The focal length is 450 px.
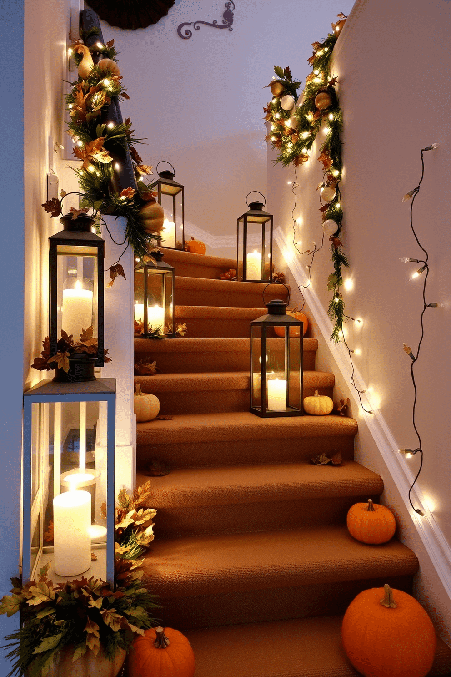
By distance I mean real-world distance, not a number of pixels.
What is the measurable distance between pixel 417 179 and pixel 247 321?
139cm

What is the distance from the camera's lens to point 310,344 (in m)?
2.63

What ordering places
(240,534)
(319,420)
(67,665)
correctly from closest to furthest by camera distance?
(67,665) < (240,534) < (319,420)

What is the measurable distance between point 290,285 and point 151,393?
1481 mm

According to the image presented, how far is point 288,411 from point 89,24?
2212mm

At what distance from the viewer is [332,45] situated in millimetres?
2490

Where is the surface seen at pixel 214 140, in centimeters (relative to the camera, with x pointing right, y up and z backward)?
(-11, 196, -444)

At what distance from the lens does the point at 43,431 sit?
1377 millimetres

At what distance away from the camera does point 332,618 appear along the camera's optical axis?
5.17ft

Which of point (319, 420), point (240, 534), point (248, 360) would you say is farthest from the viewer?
point (248, 360)

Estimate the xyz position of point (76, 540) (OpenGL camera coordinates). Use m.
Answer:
(-0.42, -0.56, -1.25)

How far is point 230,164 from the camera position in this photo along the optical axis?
4480mm

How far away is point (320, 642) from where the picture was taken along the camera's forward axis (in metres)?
1.44

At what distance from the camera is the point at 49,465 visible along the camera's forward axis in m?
1.50

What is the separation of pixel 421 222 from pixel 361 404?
87 cm

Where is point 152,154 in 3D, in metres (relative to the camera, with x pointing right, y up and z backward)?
(-0.71, 1.79, -4.37)

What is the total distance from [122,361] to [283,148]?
2104mm

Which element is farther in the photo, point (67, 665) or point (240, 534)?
point (240, 534)

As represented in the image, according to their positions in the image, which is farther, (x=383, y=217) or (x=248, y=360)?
(x=248, y=360)

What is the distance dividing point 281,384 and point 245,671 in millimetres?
1160

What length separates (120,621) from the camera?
3.68ft

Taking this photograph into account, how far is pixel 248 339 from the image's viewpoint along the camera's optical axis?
2.53 m

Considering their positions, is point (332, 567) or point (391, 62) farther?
point (391, 62)
